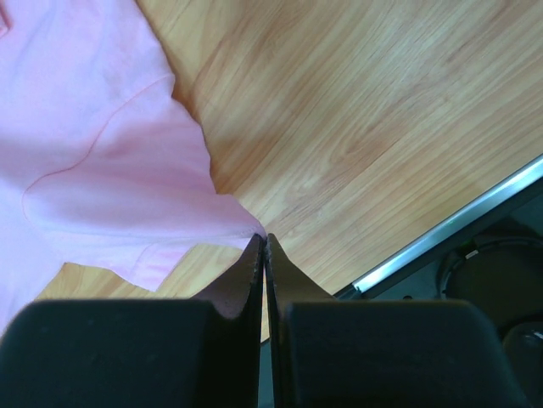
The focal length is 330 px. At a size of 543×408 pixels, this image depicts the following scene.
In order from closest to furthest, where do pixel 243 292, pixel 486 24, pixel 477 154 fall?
pixel 243 292
pixel 486 24
pixel 477 154

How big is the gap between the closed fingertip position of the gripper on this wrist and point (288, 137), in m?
0.077

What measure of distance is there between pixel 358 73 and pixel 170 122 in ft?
0.374

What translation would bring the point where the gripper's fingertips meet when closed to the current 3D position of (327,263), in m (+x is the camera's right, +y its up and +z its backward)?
(0.043, -0.023, -0.082)

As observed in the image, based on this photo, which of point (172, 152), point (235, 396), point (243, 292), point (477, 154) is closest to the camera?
point (235, 396)

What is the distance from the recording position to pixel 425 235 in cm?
20.7

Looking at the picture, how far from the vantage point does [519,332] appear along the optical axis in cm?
11.5

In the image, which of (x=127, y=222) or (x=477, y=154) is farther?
(x=127, y=222)

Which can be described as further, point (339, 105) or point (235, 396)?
point (339, 105)

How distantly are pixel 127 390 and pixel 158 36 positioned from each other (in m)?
0.198

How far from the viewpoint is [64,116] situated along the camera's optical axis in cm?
21.6

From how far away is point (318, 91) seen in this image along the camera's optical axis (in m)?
0.183

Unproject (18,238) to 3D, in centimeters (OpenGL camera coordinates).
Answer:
(-21.0, -3.0, -27.3)

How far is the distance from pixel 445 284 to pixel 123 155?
22.2cm

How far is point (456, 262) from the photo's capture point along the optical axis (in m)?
0.192

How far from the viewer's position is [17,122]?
22.4 cm

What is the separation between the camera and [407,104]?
17.7cm

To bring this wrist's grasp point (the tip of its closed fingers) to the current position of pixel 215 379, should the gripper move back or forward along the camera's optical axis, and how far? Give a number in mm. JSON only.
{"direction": "back", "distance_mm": 107}

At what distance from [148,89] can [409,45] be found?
0.147 m

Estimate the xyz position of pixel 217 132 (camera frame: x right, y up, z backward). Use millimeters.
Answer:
(-31, 44, -204)

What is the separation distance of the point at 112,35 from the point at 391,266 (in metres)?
0.223

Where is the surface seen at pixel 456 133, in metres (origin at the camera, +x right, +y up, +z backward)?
(0.104, 0.038, -0.178)

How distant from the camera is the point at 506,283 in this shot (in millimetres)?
157

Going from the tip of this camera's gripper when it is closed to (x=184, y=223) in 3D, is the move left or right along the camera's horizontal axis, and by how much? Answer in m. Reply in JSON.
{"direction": "left", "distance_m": 0.049}

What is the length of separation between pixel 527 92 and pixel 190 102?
7.14 inches

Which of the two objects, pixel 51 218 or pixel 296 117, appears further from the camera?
pixel 51 218

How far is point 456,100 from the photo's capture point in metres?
0.172
